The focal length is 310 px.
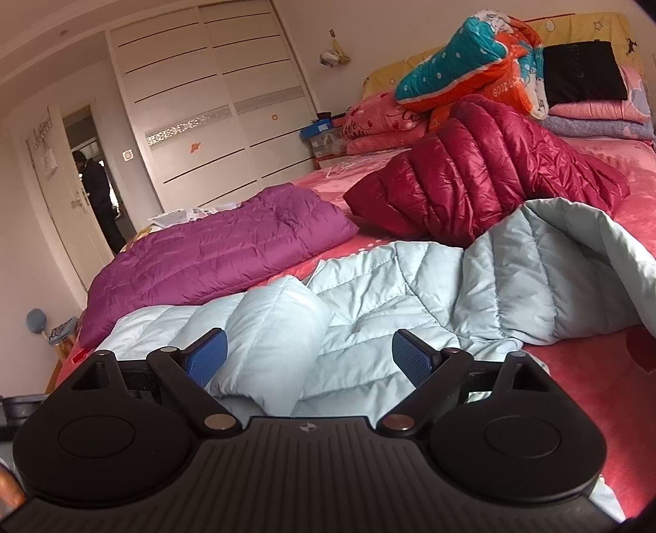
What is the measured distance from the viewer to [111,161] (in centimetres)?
211.4

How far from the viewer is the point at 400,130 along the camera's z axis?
1.418 metres

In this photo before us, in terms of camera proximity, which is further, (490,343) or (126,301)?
(126,301)

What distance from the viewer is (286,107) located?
2.566 m

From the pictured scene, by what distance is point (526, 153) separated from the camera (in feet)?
1.022

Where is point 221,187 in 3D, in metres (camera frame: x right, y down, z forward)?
(-0.830, -0.646, 2.375)

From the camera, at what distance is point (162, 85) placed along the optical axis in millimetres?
1927

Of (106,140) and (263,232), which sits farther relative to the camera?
(106,140)

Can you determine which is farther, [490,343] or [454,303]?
[454,303]

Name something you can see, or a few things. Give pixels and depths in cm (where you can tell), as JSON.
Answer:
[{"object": "red bed", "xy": [574, 377]}, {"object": "pale blue coat", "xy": [410, 295], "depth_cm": 28.1}, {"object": "maroon coat", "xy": [484, 172], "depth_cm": 33.8}, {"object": "purple coat", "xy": [222, 254], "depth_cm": 46.6}]

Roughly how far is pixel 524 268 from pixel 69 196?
271.8cm

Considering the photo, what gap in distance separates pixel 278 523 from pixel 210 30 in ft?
10.212

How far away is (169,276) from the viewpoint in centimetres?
44.5

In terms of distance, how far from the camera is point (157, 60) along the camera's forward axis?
183.9 cm

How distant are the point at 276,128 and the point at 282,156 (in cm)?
27.2

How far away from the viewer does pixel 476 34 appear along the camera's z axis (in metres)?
0.731

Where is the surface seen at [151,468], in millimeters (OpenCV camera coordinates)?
(-31, 37, 40)

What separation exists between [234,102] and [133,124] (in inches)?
35.15
